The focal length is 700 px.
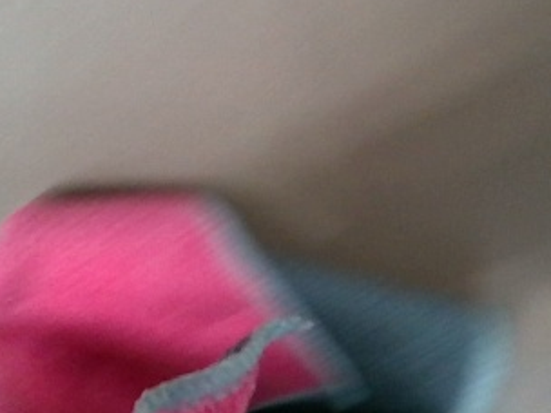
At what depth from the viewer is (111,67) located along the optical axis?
17.4 centimetres

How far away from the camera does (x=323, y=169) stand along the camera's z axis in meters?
0.185

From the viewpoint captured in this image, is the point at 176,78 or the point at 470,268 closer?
the point at 176,78

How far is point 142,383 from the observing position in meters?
0.194

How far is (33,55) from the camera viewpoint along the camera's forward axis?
0.173 meters

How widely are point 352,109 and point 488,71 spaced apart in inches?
1.32

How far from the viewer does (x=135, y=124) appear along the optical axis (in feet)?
0.595

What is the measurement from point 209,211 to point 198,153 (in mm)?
17

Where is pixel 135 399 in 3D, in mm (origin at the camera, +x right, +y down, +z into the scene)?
(-38, 53, 191)

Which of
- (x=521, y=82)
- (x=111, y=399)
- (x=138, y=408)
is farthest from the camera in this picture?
(x=111, y=399)

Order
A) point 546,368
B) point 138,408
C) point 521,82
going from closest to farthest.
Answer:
point 138,408 → point 521,82 → point 546,368

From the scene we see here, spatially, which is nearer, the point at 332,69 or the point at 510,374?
the point at 332,69

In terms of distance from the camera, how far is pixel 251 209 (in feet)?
0.629

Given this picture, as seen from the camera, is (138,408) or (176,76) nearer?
(138,408)

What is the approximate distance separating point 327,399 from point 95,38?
116mm

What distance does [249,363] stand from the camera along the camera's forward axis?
138mm

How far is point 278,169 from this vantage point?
0.608 feet

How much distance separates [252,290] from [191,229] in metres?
0.024

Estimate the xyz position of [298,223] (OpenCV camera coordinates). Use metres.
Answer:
(0.006, 0.005, 0.193)

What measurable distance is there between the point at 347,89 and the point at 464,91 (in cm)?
2.9

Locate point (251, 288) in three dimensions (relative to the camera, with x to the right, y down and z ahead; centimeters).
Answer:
(-0.7, 2.2, 19.3)

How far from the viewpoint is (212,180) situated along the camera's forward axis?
0.617 ft

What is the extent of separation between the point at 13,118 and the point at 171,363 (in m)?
0.079
